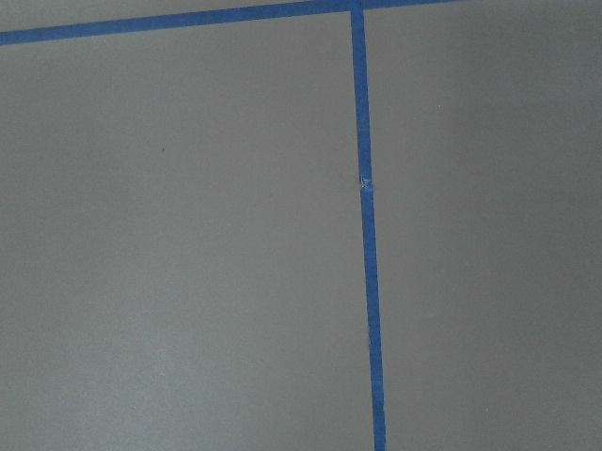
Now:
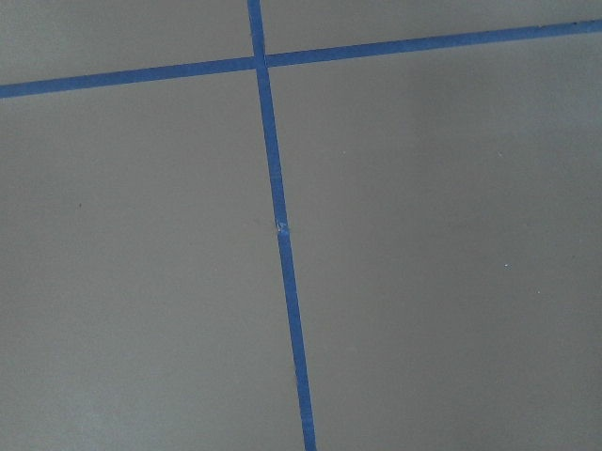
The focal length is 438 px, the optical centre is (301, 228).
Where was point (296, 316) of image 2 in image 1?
[374, 277]
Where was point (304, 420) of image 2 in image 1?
[373, 382]
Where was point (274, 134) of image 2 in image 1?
[364, 83]
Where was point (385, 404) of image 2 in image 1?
[459, 375]
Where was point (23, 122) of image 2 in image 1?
[111, 62]
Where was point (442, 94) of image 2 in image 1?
[556, 45]
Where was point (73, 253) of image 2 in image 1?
[155, 197]
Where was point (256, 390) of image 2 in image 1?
[327, 348]
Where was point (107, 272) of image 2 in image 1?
[187, 218]
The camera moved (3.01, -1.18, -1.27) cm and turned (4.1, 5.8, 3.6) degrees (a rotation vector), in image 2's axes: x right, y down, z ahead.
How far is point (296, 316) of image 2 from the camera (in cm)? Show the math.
Match in image 1: (374, 277)
Lens distortion: small
With the camera's turn undone = (374, 277) rotated by (-4.1, -5.8, -3.6) degrees = (333, 305)
Shift in x = 333 - 296 = 37 px
Pixels from centre = 333 - 301 = 32 px
Depth = (focal length × move right - pixels from centre × move ahead) / shift = (438 × 3.01 - 32 × (-1.27)) / 37 = (1318.38 - (-40.64)) / 37 = 1359.02 / 37 = 36.7 cm
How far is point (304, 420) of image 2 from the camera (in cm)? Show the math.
Match in image 1: (373, 382)
Lens distortion: small
With the camera's turn undone = (373, 382) rotated by (-4.1, -5.8, -3.6) degrees = (340, 412)
Shift in x = 340 - 304 = 36 px
Pixels from centre = 340 - 301 = 39 px
Depth = (focal length × move right - pixels from centre × move ahead) / shift = (438 × 3.01 - 39 × (-1.27)) / 36 = (1318.38 - (-49.53)) / 36 = 1367.91 / 36 = 38.0 cm
